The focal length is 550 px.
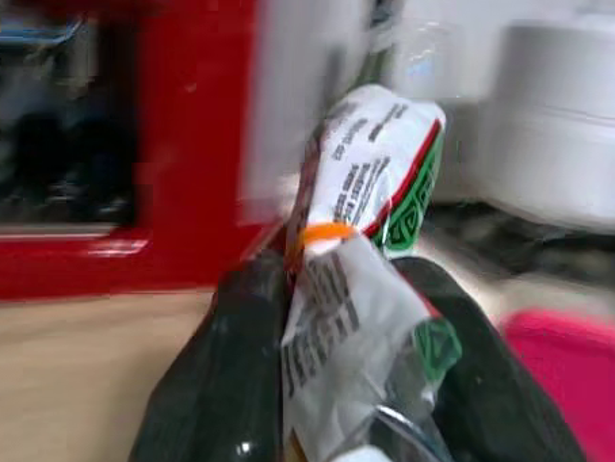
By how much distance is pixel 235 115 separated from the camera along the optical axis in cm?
34.4

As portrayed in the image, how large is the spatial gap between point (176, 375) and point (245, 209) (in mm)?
314

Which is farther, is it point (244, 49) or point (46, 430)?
point (244, 49)

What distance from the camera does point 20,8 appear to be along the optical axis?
318mm

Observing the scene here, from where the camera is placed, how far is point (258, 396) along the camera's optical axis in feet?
0.199

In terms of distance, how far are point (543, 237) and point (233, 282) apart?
1.587 ft

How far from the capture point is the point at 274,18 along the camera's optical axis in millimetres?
340

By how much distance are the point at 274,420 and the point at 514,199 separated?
490mm

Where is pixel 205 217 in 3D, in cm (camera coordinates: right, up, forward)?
(-6.8, 0.9, 36.4)

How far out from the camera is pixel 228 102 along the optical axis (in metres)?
0.340

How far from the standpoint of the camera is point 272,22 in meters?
0.340

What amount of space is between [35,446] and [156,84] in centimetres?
20.2

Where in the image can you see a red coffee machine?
(122, 92)

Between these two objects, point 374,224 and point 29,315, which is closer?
point 374,224

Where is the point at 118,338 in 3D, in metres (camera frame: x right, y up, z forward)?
(-0.107, -0.061, 0.309)

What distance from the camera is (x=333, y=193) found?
86mm

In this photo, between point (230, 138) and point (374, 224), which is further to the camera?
point (230, 138)

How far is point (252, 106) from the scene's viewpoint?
34.8 cm
